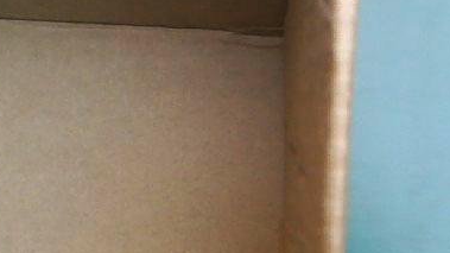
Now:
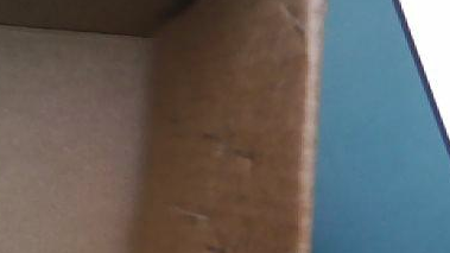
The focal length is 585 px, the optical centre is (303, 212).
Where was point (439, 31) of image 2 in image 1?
out of view
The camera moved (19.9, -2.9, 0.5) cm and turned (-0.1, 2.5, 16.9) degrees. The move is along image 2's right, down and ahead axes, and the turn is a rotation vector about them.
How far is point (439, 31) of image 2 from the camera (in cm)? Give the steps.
In image 1: out of view, so can't triangulate
Depth: about 35.0 cm
